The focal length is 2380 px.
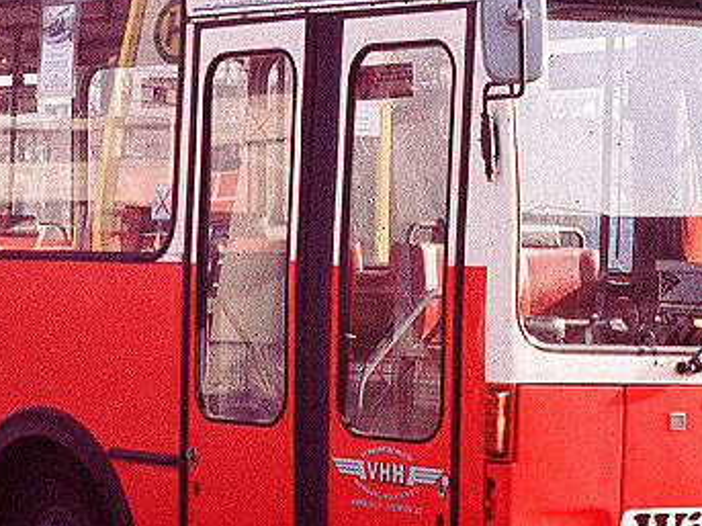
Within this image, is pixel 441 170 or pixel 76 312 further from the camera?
pixel 76 312

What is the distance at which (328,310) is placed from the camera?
8356 millimetres

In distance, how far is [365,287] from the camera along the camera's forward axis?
8247mm

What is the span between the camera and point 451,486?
782 cm

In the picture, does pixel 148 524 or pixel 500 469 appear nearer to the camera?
pixel 500 469

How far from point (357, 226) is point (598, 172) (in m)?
0.91

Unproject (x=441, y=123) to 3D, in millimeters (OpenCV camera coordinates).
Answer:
(300, -466, 8018)

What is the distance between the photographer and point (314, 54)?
856cm

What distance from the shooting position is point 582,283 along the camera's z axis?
7.80 metres

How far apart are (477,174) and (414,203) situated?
39 cm

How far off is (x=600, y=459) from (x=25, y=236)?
3126mm

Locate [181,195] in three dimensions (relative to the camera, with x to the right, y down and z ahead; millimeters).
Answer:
(-644, -256, 9025)

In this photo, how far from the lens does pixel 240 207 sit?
8.81 metres

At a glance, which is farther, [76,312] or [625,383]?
[76,312]

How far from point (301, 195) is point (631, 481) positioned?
5.26 feet

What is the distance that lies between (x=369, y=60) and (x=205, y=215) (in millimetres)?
997

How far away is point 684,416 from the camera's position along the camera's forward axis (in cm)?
792

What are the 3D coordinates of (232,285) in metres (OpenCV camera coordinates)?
(-0.44, 0.08, 8.80)

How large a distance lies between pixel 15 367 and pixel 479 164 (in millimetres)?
2853

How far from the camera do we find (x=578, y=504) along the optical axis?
7717 millimetres

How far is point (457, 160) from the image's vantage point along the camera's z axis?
7880mm
